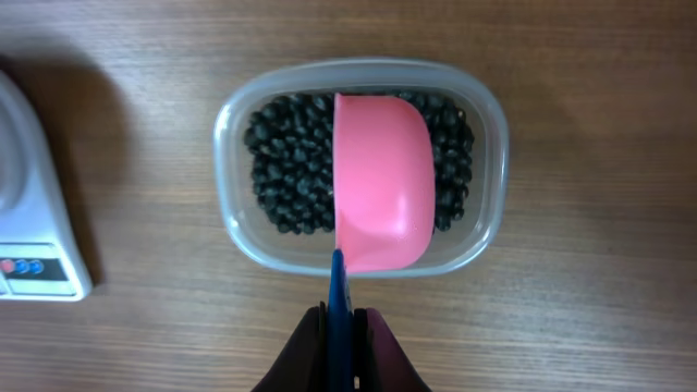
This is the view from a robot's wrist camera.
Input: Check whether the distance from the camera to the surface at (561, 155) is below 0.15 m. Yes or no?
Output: No
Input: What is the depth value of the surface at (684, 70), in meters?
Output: About 0.226 m
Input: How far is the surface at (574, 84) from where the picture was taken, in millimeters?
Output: About 235 mm
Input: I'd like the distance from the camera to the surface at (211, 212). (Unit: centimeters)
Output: About 29.3 cm
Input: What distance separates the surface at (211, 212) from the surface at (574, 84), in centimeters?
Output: About 28.5 cm
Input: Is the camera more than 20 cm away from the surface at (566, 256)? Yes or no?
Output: Yes
